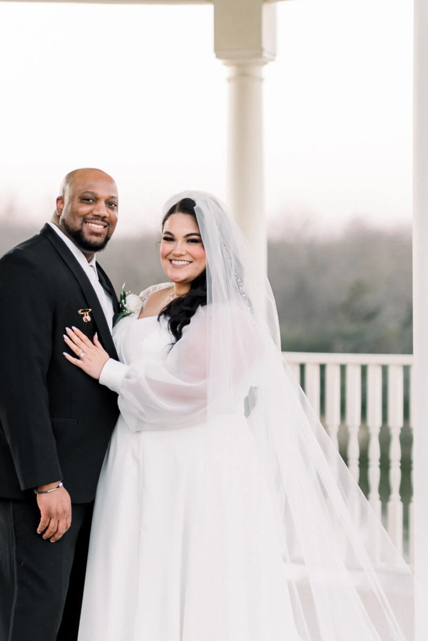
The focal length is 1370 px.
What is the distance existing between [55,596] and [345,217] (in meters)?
20.6

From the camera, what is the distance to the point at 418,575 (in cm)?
408

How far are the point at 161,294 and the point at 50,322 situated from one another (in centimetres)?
48

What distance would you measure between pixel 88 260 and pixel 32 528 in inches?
32.7

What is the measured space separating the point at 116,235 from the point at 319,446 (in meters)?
20.2

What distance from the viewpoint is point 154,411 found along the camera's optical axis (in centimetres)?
399

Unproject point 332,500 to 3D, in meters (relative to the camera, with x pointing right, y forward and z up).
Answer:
(0.35, 4.04, -0.53)

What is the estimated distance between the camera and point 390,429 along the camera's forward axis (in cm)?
717

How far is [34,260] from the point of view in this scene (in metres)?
3.98

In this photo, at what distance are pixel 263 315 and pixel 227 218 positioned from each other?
1.03 ft

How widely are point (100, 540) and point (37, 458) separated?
0.37 m

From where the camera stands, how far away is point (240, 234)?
4103 millimetres

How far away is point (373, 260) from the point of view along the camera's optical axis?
2457 cm

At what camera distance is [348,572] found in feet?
13.3

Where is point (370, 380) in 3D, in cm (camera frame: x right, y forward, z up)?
(79, 694, -31)

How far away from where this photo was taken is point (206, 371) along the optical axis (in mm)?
4003

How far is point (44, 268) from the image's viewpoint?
3.99 metres

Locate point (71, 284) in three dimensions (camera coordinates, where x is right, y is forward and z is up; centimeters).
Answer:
(-42, 405, 11)
